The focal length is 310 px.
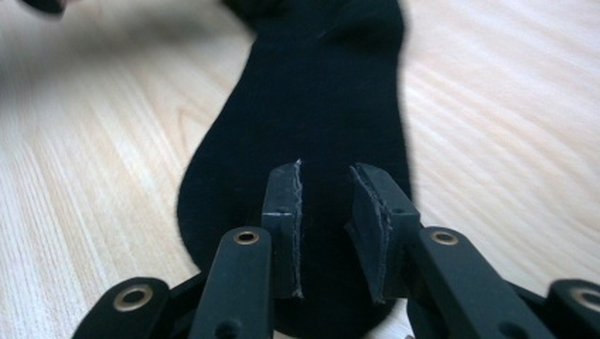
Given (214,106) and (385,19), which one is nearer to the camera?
(214,106)

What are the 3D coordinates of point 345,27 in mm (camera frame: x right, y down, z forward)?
(29, -90, 194)

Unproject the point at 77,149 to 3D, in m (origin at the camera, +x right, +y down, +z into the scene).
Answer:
(-0.120, -0.011, 0.164)

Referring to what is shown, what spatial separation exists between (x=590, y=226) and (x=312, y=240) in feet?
0.386

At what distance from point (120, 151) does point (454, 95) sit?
184 mm

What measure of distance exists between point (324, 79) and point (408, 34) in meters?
0.075

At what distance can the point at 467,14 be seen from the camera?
0.691 ft

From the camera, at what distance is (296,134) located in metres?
0.142

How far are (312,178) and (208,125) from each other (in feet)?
0.250

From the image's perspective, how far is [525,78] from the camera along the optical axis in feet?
0.572

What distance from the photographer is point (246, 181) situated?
12.5cm

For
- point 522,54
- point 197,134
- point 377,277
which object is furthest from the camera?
point 522,54

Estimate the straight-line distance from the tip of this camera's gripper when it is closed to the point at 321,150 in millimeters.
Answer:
26

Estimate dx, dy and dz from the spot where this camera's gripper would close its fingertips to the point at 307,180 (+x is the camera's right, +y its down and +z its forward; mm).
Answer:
(-5, -2, 12)

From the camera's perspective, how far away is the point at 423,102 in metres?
0.169

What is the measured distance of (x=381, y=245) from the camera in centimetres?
7.2

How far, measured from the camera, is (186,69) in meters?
0.196

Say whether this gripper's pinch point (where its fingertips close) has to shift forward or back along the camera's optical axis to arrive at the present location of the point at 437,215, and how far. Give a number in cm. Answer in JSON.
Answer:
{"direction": "forward", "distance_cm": 2.0}

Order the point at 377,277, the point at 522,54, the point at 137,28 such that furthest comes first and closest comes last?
the point at 137,28, the point at 522,54, the point at 377,277

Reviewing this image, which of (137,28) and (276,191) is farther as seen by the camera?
(137,28)

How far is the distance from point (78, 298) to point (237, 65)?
14.7cm

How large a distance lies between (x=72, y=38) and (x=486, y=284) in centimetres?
28.5

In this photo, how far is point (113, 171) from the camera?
155mm

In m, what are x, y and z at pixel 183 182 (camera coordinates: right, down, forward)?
(-0.056, 0.007, 0.147)

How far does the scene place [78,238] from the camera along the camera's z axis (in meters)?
0.136

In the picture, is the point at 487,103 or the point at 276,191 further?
the point at 487,103

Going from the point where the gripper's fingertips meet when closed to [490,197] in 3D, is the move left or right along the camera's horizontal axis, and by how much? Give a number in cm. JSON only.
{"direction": "right", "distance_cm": 7.6}
